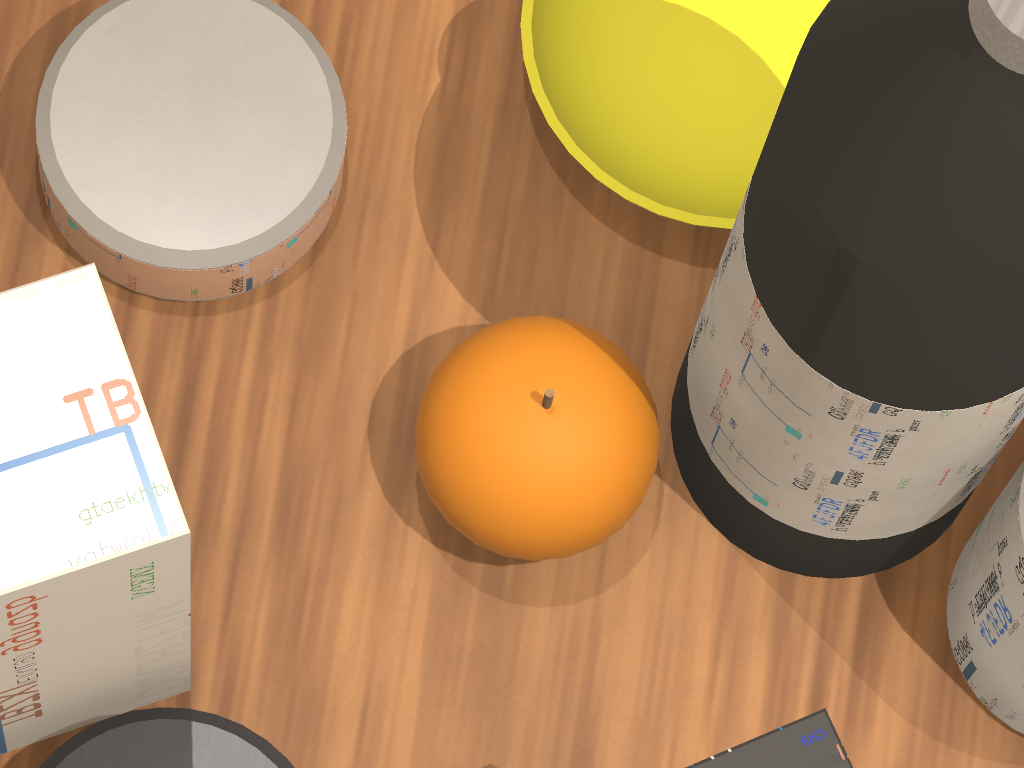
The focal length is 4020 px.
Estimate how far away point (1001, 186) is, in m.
0.861
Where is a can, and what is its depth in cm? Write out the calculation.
Pixel: (191, 144)
Edges: (37, 151), (344, 151)
Span in the image = 344 - 37 = 307 px
Real span ≈ 8.3 cm
Distance = focal length * real span / span in the image = 4020 * 8.3 / 307 = 108.7 cm
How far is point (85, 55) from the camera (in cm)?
109.9
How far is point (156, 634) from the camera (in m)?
1.012
